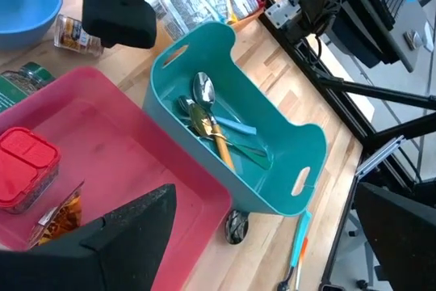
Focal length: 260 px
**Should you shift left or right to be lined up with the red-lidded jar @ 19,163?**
Left

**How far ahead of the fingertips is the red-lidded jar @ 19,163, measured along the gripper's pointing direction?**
Roughly 4 in

